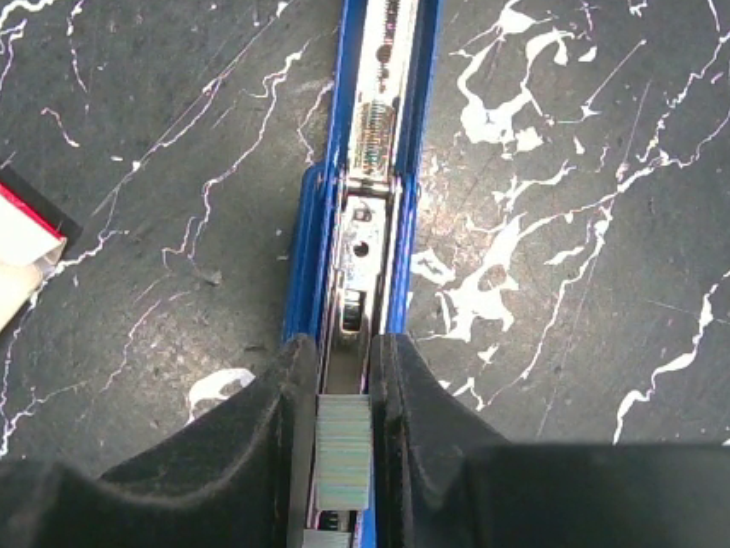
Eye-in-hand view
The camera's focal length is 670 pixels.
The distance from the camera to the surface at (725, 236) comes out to 7.9 in.
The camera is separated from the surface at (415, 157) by 6.8 in.
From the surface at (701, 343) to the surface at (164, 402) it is 6.4 in.
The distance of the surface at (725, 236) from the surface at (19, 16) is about 8.4 in.
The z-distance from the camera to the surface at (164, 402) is 7.6 in.
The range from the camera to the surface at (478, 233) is 7.7 in.
